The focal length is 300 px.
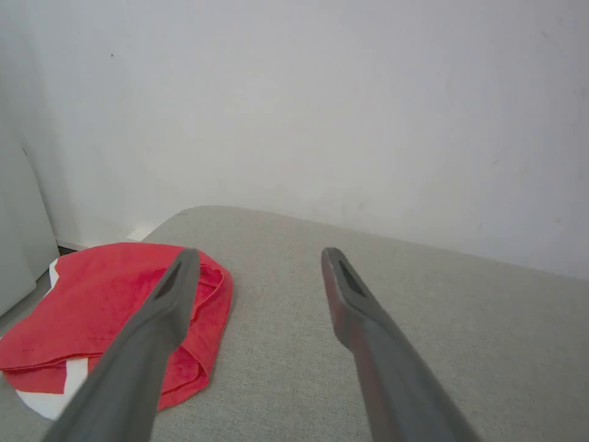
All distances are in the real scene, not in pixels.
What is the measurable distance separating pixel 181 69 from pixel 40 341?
0.516 m

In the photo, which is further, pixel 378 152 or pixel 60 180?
pixel 60 180

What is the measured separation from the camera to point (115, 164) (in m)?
0.707

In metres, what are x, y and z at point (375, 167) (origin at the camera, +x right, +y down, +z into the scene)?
(0.154, -0.104, 0.595)

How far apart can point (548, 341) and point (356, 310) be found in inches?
13.52

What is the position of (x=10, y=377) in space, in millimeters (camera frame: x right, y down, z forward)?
(-226, 126, 217)

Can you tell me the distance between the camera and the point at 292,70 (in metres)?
0.531

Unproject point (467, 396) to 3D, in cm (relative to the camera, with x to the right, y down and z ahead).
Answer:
(13.6, 13.8, 24.6)

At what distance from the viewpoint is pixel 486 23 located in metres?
0.451

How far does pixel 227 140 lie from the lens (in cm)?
62.2

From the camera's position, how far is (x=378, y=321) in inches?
2.85

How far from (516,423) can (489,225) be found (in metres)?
0.457

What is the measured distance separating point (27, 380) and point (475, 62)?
0.673m

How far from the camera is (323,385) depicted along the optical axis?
0.243 metres

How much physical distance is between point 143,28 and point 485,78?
0.607 metres

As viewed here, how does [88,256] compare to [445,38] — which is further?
[445,38]

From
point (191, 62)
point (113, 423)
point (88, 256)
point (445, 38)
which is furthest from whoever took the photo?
point (191, 62)

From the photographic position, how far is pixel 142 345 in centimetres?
6.5

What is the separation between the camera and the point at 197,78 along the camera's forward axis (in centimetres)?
56.7

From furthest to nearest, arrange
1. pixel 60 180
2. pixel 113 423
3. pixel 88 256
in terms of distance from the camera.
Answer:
1. pixel 60 180
2. pixel 88 256
3. pixel 113 423

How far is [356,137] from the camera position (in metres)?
0.572

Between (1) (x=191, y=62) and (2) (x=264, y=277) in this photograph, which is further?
(1) (x=191, y=62)

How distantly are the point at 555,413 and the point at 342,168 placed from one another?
0.460 metres
